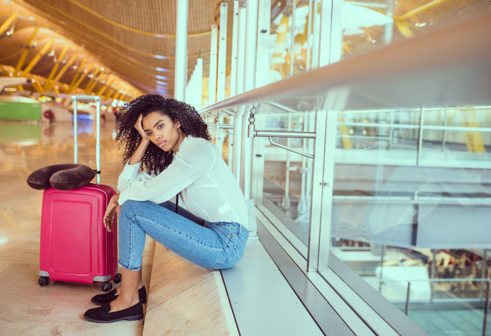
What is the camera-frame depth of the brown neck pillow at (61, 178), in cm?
191.7
